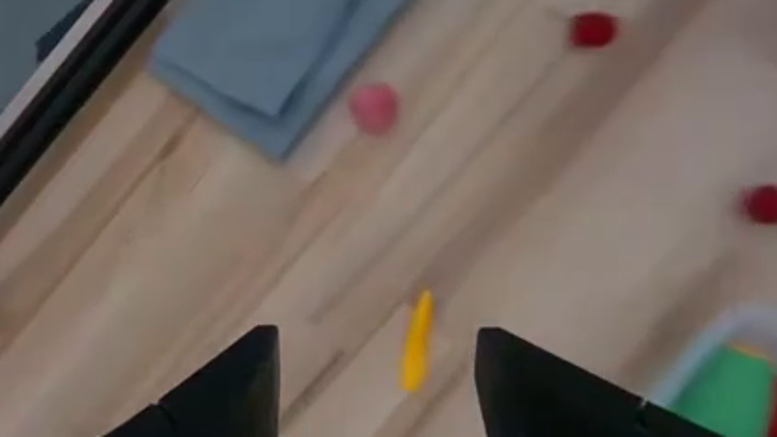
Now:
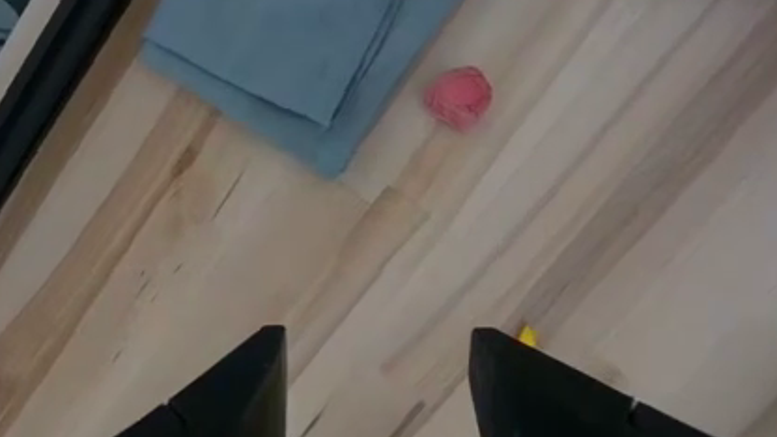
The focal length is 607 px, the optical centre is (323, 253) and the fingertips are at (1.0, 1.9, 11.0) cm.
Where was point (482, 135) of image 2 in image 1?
[395, 138]
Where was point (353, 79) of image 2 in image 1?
[299, 85]
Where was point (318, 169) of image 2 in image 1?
[268, 154]
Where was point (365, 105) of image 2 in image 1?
[306, 105]
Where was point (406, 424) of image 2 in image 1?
[327, 370]
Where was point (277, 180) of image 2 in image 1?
[238, 163]
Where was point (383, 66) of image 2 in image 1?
[323, 77]
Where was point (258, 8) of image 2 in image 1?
[235, 36]
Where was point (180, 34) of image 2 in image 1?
[179, 50]
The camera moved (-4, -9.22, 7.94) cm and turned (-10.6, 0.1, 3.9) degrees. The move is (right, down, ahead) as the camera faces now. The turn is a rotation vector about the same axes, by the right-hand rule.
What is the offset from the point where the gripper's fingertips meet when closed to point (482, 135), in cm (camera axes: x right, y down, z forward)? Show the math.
Same point in image 1: (395, 138)
Lens distortion: small
Corrected for the turn = (395, 138) rotated by (10.6, -0.1, -3.9) degrees = (385, 11)
Parallax in y = 11 − 135 = -124 px
Pixels from centre = 11 − 253 = -242 px
Depth = (focal length × move down − pixels from centre × move ahead) / parallax = (607 × (-9.22) − (-242) × 7.94) / (-124) = (-5596.54 − (-1921.48)) / (-124) = -3675.06 / (-124) = 29.6 cm
Right of the camera = (x − centre x) × depth / focal length = (482 − 323) × 29.6 / 607 = 7.8 cm
Down from the camera = (y − centre y) × depth / focal length = (135 − 253) × 29.6 / 607 = -5.8 cm
From the fingertips = (right, down, depth) − fingertips = (7.8, -5.8, 29.6) − (1.0, 1.9, 11.0) = (6.8, -7.7, 18.6) cm
Between the fingers? no
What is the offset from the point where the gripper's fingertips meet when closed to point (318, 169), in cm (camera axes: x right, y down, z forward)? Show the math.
Same point in image 1: (268, 154)
Lens distortion: small
Corrected for the turn = (268, 154) rotated by (10.6, -0.1, -3.9) degrees = (253, 38)
Parallax in y = 38 − 169 = -131 px
Pixels from centre = 38 − 253 = -215 px
Depth = (focal length × move down − pixels from centre × move ahead) / parallax = (607 × (-9.22) − (-215) × 7.94) / (-131) = (-5596.54 − (-1707.1)) / (-131) = -3889.44 / (-131) = 29.7 cm
Right of the camera = (x − centre x) × depth / focal length = (318 − 323) × 29.7 / 607 = -0.2 cm
Down from the camera = (y − centre y) × depth / focal length = (169 − 253) × 29.7 / 607 = -4.1 cm
From the fingertips = (right, down, depth) − fingertips = (-0.2, -4.1, 29.7) − (1.0, 1.9, 11.0) = (-1.2, -6.0, 18.7) cm
Between the fingers? no
